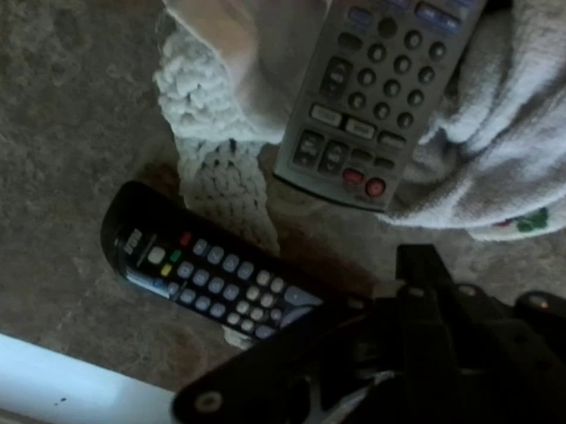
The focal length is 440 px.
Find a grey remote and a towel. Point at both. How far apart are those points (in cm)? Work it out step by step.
Grey remote: pixel (368, 106), depth ≈ 15.3 cm
Towel: pixel (552, 119), depth ≈ 16.1 cm
Offset across the image ≈ 6.8 cm
Depth offset = 16.1 - 15.3 = 0.8 cm
Total distance = sqrt(offset across the image^2 + depth offset^2) = sqrt(6.8^2 + 0.8^2) = 6.8 cm
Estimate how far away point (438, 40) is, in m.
0.148
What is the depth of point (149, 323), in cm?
27.0
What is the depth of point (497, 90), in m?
0.162
